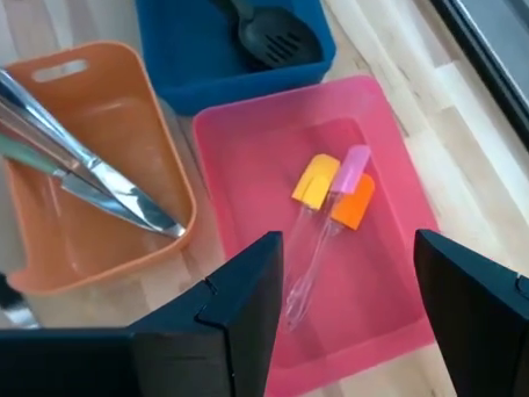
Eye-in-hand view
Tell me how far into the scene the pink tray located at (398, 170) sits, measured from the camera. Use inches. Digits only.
14.7
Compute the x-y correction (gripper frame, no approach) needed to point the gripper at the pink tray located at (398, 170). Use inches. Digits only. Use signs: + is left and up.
[-2.6, -2.4]
